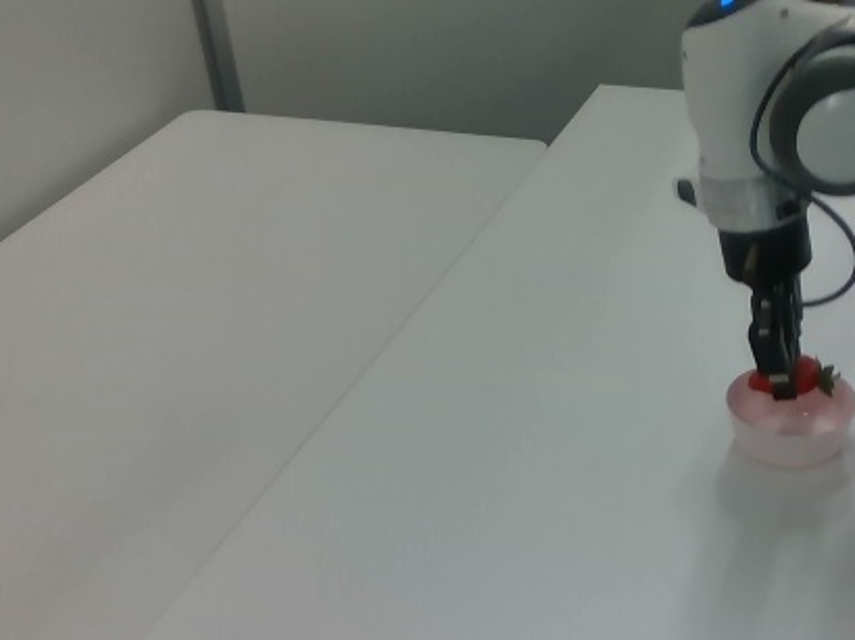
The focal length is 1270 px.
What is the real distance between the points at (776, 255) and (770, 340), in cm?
7.1
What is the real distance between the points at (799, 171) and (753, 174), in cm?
9.7
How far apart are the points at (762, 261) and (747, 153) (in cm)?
9.8
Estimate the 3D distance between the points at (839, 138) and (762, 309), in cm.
22.3
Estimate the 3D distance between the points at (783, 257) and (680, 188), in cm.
11.6
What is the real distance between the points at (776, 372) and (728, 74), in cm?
26.5
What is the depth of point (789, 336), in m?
1.100
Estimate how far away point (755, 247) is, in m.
1.054
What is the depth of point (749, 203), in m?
1.018
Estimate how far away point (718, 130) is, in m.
0.993
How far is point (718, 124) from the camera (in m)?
0.989
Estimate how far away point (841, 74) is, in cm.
87.2
